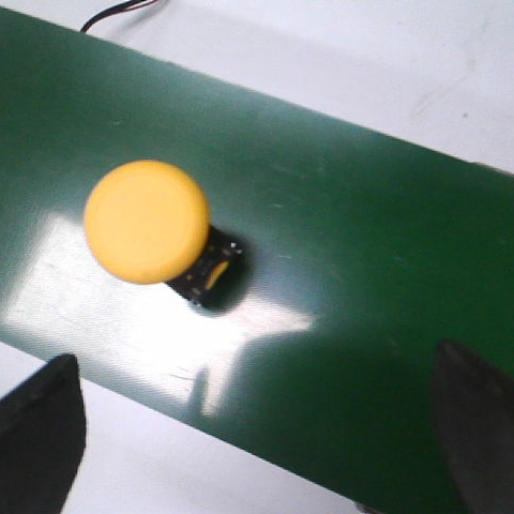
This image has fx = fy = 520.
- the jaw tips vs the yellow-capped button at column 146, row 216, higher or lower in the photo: Lower
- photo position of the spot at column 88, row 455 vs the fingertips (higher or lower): Lower
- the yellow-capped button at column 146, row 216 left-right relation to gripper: Left
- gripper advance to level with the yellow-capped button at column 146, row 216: 4 cm
